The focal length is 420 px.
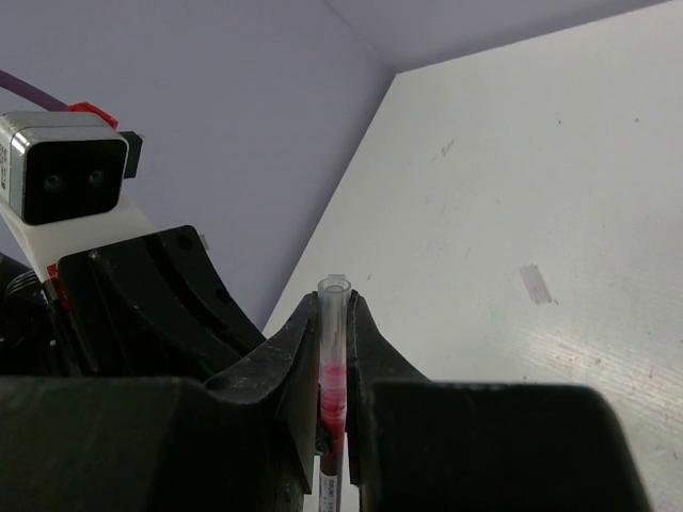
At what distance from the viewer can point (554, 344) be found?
1.216 feet

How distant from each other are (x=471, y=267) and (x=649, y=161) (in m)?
0.20

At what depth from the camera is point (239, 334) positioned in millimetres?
184

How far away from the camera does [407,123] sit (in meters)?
0.71

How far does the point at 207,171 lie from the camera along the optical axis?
27.59 inches

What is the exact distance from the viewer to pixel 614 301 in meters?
0.35

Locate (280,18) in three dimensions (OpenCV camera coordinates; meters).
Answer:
(-0.120, -0.405, 0.716)

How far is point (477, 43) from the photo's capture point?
2.118 ft

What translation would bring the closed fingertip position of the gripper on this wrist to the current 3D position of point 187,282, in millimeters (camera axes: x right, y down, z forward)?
(-68, -6, 39)

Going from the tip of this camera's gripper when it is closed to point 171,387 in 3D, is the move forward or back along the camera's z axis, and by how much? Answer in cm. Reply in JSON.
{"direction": "back", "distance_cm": 11.5}

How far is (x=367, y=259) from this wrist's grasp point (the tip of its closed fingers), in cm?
48.5

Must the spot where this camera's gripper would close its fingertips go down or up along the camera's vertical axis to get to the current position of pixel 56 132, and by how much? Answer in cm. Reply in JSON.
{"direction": "up", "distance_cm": 6.6}

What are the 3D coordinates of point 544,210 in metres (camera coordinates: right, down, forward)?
(0.203, -0.045, 0.436)

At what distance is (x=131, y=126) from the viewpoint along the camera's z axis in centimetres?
63.4

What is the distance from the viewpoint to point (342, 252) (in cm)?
69.4

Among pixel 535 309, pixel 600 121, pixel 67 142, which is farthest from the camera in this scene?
pixel 600 121

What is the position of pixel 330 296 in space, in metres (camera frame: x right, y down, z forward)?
(-0.006, 0.014, 0.136)

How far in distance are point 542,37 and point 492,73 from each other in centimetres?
7.5

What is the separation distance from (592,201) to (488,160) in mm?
157

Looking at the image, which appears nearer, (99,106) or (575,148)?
(575,148)

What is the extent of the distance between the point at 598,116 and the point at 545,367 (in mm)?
268

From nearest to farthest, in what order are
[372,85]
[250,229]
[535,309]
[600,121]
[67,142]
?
[67,142], [535,309], [600,121], [250,229], [372,85]

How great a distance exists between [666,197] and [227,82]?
627 millimetres

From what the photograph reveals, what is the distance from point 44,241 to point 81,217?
0.064ft

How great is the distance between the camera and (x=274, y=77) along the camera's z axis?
2.394 ft

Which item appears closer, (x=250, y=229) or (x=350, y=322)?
(x=350, y=322)

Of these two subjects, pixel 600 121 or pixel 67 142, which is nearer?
pixel 67 142
